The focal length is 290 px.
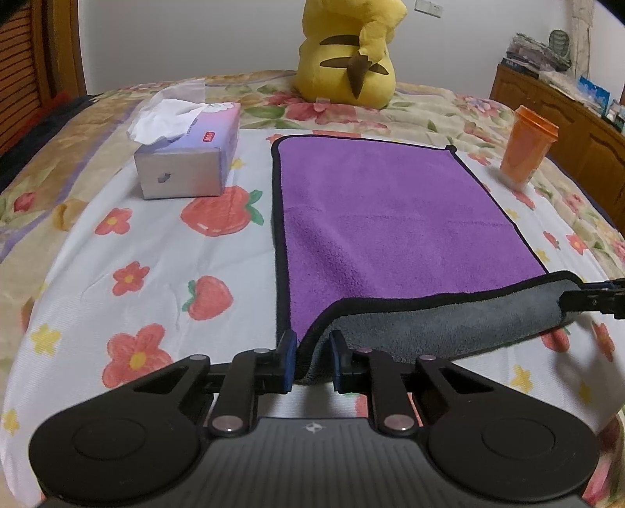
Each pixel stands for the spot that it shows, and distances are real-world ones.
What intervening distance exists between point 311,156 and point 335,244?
16.6 centimetres

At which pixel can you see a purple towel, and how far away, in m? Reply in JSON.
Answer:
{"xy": [390, 218], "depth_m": 0.275}

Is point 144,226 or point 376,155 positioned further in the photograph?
point 376,155

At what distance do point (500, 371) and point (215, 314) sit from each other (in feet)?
0.694

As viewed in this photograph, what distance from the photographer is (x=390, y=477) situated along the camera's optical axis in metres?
0.043

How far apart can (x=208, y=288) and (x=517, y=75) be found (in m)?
2.013

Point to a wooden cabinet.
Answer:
[566, 117]

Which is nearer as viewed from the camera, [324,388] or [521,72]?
[324,388]

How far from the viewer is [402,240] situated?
0.255 meters

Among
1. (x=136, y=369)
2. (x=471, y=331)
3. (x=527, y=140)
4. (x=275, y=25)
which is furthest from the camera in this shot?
(x=275, y=25)

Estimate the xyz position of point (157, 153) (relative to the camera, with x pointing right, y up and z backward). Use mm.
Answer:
(-149, 111, -229)

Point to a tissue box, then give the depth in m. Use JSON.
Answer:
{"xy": [187, 156], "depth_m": 0.238}

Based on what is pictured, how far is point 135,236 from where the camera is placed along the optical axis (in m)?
0.226

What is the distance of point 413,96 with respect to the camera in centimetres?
72.9

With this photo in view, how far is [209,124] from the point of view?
262mm

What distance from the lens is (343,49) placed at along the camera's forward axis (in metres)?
0.486

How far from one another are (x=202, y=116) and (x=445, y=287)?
0.993 feet

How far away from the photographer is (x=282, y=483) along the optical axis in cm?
4.2

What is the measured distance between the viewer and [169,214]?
250 mm

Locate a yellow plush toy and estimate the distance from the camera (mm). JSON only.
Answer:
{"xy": [347, 54], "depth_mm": 487}

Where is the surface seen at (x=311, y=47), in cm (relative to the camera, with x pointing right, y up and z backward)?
(-0.9, 50.7, -51.8)
